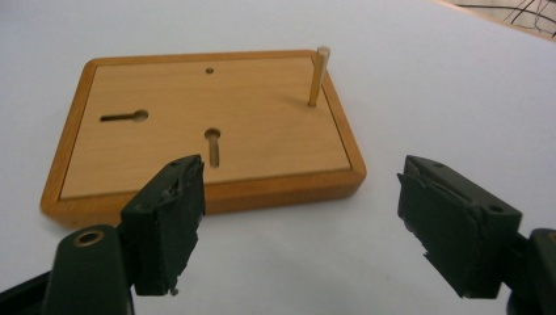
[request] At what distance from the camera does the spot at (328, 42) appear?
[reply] 27.2 centimeters
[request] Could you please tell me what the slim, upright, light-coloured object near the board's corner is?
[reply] It is a thin peg standing up from the board.
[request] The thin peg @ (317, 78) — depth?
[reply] 17.6 centimeters
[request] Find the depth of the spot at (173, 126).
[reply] 17.3 centimeters
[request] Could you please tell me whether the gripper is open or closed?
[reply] The gripper is open.
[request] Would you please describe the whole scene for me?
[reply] A flat wooden board with a darker rim rests on a pale surface, with a thin peg standing upright near one corner and a few holes and keyhole-shaped slots cut into its top. Two dark gripper jaws reach in from the lower part of the view, and some cables are visible in the top right corner.
